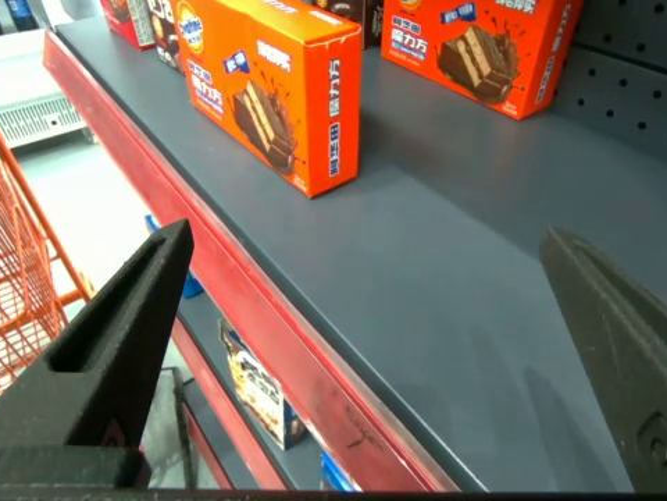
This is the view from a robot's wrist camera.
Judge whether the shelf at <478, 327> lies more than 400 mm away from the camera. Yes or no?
no
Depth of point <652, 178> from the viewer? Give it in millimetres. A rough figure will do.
340
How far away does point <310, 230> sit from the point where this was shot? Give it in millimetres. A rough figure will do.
299
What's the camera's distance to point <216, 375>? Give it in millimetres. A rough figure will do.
648
